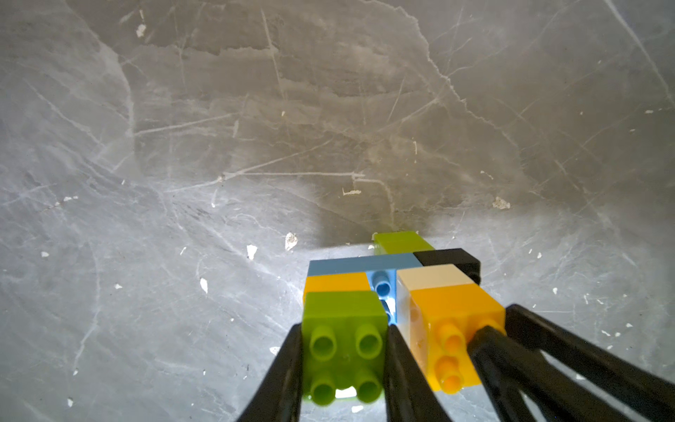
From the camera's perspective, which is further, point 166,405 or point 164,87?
point 166,405

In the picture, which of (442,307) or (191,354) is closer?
(442,307)

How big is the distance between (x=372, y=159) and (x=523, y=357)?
12.9 cm

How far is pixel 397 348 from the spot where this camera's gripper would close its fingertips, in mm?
26

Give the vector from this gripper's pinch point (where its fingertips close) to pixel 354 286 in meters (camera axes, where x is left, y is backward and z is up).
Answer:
(-0.007, -0.013, 0.015)

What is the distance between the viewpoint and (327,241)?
0.589 ft

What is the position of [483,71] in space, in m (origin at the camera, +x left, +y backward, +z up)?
(-0.103, -0.168, 0.089)

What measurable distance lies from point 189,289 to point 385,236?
0.496 feet

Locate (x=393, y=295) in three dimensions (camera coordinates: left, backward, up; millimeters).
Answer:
(-28, -125, -45)

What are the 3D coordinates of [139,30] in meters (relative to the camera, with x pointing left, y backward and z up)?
(0.123, -0.145, 0.101)

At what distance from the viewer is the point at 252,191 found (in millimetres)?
168

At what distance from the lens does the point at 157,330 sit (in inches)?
7.10

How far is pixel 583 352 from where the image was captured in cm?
7.5

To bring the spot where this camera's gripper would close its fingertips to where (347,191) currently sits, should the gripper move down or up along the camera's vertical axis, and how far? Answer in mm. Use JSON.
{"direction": "up", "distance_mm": 60}

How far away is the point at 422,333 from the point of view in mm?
93

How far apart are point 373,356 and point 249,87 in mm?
160

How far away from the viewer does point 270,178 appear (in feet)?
0.55

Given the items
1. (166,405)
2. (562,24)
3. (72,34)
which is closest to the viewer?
(72,34)

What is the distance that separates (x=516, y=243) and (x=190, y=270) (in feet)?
0.84

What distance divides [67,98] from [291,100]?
13.9 centimetres

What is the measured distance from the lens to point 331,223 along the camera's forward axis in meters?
0.18

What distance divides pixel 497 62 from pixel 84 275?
0.33 metres

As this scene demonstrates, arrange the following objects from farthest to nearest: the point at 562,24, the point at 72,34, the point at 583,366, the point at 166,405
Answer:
1. the point at 166,405
2. the point at 562,24
3. the point at 72,34
4. the point at 583,366

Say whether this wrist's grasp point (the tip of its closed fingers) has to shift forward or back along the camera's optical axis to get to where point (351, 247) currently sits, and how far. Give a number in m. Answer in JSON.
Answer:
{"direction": "forward", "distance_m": 0.087}

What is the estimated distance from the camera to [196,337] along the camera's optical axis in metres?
0.18

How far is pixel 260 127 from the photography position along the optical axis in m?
0.16

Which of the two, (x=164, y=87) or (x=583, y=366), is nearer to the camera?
(x=583, y=366)
